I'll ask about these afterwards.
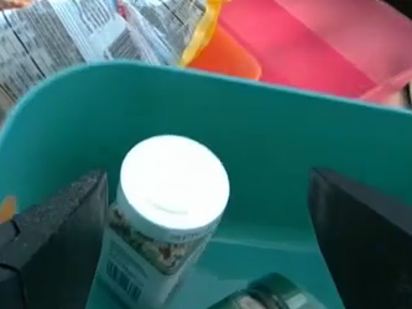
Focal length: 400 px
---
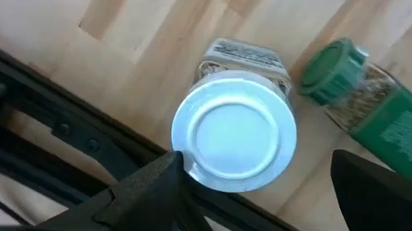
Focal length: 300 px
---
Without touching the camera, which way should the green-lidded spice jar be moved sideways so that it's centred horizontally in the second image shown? left
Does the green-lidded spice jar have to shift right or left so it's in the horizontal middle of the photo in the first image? left
